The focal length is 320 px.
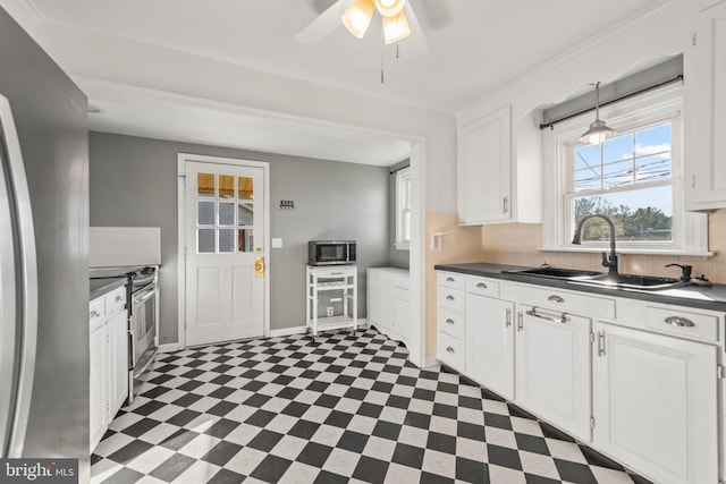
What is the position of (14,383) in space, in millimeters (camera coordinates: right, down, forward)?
(-635, 258, 579)

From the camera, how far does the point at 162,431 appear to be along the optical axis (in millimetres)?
1943

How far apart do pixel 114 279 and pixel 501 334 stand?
2594 mm

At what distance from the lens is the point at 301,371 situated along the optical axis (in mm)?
2826

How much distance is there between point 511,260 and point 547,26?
5.98 ft

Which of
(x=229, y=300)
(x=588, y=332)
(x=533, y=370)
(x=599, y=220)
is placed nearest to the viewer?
(x=588, y=332)

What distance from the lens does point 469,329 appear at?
2.53 m

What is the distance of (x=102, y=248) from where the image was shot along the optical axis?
3.14 m

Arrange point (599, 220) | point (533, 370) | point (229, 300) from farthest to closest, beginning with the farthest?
point (229, 300) → point (599, 220) → point (533, 370)

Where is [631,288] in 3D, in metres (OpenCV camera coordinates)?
(1.32, 0.23, 1.57)

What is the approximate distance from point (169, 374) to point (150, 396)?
40 centimetres

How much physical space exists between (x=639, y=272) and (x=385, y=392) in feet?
6.32

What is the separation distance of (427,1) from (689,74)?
1.35 meters

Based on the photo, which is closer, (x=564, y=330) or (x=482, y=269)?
(x=564, y=330)

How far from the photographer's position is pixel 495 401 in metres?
2.29

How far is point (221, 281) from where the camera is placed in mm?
3584

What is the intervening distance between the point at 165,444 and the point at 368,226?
316 cm

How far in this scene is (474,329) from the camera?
2.47 metres

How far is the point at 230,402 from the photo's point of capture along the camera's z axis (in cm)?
228

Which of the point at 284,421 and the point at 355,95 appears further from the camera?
the point at 355,95

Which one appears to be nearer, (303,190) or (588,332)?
(588,332)

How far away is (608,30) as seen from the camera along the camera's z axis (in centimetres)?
186

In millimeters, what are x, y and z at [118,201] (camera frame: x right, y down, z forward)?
(-2453, -410, 3188)
